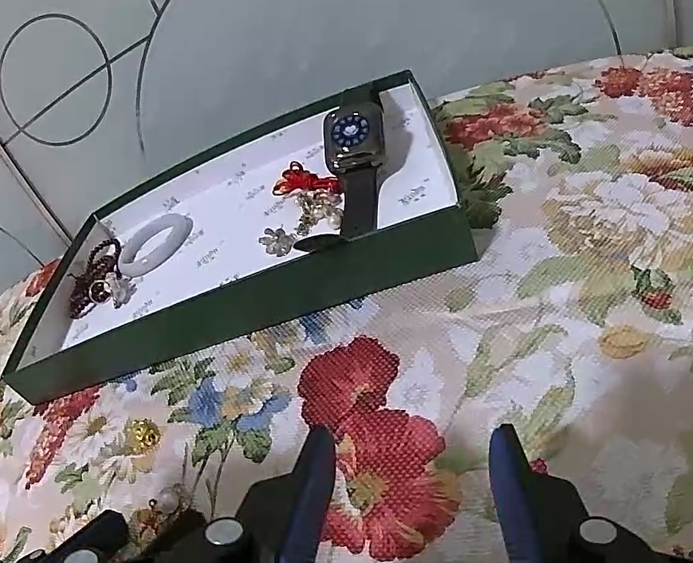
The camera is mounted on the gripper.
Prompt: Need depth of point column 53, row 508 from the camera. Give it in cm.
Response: About 22.5 cm

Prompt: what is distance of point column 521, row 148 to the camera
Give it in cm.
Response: About 29.0 cm

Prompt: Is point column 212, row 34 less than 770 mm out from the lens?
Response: Yep

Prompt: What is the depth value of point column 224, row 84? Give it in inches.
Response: About 17.1 in

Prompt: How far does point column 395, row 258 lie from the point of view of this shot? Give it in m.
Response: About 0.227 m

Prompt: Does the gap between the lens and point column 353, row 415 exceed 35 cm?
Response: Nope

